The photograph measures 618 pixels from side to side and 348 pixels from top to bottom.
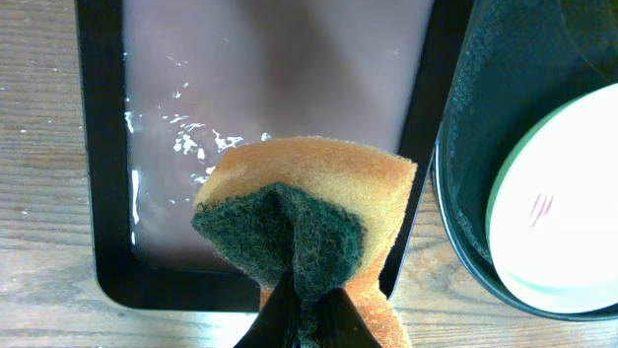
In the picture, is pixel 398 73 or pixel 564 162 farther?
pixel 564 162

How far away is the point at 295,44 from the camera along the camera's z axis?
191 millimetres

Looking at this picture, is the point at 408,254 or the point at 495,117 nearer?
the point at 495,117

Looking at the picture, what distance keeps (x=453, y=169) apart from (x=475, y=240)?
0.067m

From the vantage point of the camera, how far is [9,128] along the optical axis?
0.192 metres

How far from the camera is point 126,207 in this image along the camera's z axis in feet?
0.689

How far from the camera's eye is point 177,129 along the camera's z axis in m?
0.201

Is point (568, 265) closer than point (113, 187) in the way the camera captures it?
No

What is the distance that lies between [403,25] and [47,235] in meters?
0.273

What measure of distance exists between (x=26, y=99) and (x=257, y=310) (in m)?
0.191

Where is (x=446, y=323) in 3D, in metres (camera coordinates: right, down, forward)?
(0.126, 0.138, 0.292)

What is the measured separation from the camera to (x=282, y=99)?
0.659 feet

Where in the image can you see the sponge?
[308,209]

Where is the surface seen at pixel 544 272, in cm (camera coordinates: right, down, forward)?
(19.6, 8.2, 26.3)

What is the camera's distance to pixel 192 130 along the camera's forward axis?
20.2 cm

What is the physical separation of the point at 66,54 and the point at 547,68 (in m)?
0.301

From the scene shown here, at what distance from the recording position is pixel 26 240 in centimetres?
21.7

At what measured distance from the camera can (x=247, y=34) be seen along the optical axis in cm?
18.6
